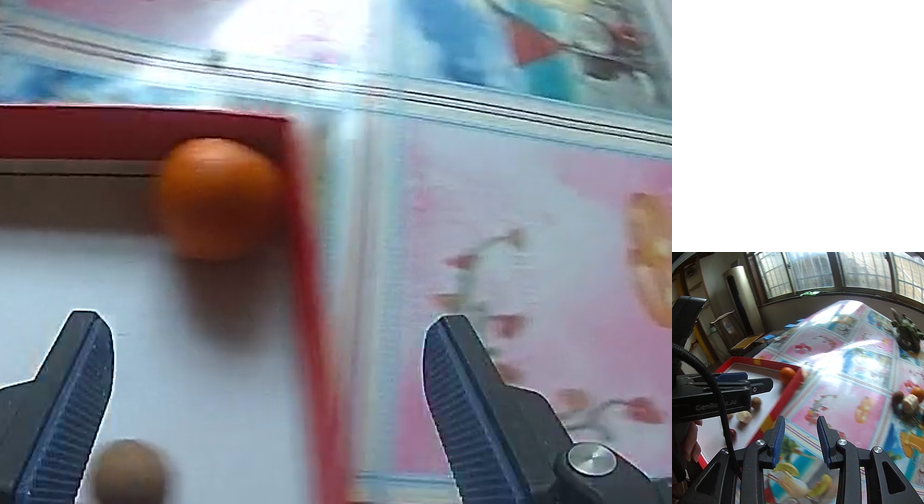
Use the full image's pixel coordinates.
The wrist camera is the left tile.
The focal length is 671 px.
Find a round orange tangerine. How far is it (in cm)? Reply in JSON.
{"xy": [221, 199], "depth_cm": 17.6}
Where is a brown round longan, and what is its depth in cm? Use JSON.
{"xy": [130, 478], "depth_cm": 13.7}
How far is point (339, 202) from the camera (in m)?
0.216
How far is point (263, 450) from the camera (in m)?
0.165
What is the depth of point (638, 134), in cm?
24.1
